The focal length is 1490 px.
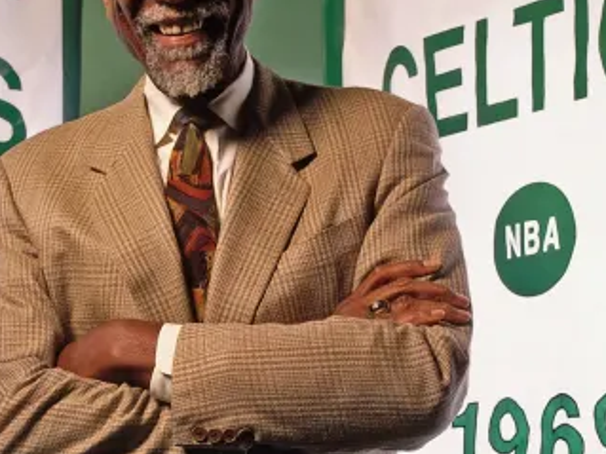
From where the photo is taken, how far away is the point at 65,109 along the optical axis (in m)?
3.84

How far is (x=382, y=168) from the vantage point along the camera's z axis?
2.09 metres

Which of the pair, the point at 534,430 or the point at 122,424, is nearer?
the point at 122,424

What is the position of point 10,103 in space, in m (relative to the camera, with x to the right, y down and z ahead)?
(-0.74, -0.31, 3.72)

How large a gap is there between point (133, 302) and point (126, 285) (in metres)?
0.03

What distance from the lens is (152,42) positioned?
2057mm

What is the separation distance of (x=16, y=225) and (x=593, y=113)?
5.19 feet

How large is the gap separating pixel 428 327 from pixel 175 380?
333 mm

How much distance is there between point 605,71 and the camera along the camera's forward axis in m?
3.26

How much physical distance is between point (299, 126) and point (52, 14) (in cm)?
186

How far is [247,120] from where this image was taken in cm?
215

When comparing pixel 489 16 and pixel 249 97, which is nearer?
pixel 249 97

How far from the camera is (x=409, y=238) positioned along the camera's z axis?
2021 mm

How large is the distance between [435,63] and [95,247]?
1810 mm

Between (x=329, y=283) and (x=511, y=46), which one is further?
(x=511, y=46)

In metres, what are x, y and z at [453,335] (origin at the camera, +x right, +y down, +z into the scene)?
(0.19, 0.14, 1.93)

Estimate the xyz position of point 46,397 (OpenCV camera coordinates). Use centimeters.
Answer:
(-33, 22, 191)

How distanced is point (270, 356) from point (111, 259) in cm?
31

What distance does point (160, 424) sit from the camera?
1.87 meters

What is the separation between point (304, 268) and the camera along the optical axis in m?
2.01

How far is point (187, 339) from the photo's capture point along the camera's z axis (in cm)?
185
